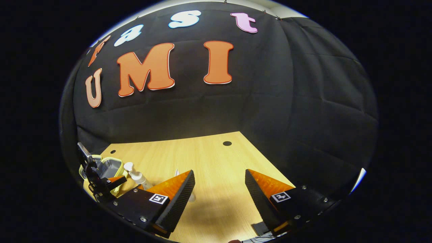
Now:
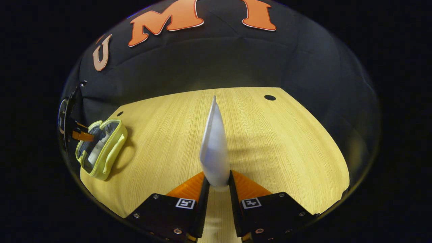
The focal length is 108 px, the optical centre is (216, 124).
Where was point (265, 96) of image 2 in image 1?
[223, 143]
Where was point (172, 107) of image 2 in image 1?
[156, 154]
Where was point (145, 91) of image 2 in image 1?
[133, 137]
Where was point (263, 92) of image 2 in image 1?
[223, 139]
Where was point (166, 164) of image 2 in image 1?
hidden
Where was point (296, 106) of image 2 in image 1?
[249, 147]
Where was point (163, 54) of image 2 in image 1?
[147, 111]
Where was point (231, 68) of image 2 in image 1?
[197, 123]
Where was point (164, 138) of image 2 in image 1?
[153, 176]
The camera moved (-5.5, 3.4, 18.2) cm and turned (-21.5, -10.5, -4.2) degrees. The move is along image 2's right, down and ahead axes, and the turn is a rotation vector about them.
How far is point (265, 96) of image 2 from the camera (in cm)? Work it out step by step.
Same point in image 1: (223, 143)
Lens distortion: too large to triangulate
Depth ≈ 42.7 cm
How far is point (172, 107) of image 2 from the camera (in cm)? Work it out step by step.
Same point in image 1: (156, 154)
Lens distortion: too large to triangulate
Depth ≈ 42.9 cm
